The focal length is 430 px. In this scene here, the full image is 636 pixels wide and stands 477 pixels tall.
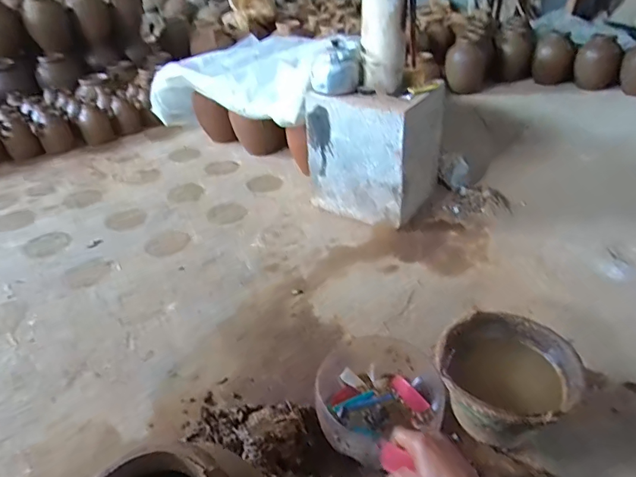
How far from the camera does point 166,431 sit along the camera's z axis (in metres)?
0.882

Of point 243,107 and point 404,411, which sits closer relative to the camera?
point 404,411

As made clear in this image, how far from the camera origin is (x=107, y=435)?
2.844 ft

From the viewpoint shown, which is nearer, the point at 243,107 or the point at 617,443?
the point at 617,443

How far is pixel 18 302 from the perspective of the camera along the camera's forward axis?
119.9 centimetres

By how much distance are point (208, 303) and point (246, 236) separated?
0.307m

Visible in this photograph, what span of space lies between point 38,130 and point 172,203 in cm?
84.4

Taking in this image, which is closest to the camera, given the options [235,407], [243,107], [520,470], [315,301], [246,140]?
[520,470]

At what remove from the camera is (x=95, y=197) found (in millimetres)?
1662

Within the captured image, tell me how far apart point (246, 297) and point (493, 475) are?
0.724 metres

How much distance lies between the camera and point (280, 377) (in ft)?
3.173

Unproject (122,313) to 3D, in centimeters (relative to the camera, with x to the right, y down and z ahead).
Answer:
(-52.5, 20.0, 115.4)

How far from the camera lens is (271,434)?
2.606ft

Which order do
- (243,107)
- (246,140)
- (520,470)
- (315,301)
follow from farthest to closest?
(246,140) → (243,107) → (315,301) → (520,470)

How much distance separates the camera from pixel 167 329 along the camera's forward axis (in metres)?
1.124

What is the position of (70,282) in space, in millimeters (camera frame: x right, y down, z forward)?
(-723, 128, 1258)

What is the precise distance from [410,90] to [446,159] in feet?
1.581

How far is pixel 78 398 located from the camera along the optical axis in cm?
93.8

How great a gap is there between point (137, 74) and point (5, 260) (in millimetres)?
1546

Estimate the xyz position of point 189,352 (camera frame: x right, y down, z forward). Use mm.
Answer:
(-310, 276, 1037)

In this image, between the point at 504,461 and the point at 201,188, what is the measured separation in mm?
1390

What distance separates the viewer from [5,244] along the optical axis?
1441 millimetres

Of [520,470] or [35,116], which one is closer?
[520,470]
